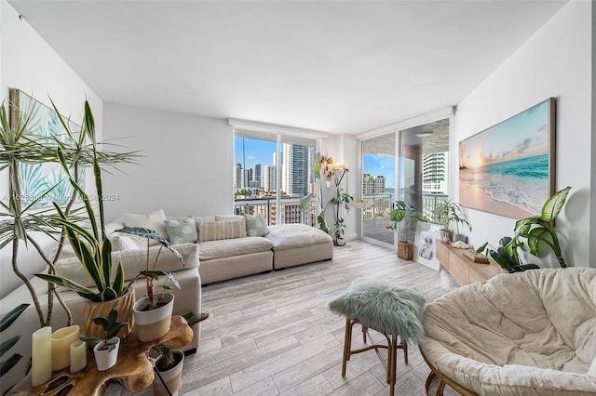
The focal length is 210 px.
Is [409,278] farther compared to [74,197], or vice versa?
[409,278]

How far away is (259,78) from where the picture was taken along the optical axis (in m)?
2.38

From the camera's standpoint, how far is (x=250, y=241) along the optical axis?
3113mm

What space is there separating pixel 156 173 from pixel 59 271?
7.87 ft

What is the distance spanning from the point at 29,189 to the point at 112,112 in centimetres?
210

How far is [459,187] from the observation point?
9.72ft

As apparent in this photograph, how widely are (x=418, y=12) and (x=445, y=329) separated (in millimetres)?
2082

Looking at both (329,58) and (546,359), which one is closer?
(546,359)

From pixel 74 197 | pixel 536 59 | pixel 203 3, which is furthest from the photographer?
pixel 536 59

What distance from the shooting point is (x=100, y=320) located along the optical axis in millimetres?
854

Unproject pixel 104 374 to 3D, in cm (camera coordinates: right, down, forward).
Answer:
(-77, 71, 84)

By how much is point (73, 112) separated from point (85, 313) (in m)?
2.40

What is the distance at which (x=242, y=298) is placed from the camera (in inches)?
95.0

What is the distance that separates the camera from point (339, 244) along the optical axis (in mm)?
4629

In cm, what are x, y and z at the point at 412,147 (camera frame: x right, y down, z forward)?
(211, -94, 389)

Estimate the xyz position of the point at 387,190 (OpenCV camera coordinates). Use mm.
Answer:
(1899, -167, 4445)

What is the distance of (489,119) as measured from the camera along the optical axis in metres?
2.33

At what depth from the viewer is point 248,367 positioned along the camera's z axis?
1.50 meters

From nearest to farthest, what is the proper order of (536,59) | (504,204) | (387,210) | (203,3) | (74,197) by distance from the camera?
(74,197)
(203,3)
(536,59)
(504,204)
(387,210)

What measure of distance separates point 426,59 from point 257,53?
161 cm

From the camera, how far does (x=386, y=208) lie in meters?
4.54

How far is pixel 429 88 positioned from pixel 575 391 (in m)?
2.86
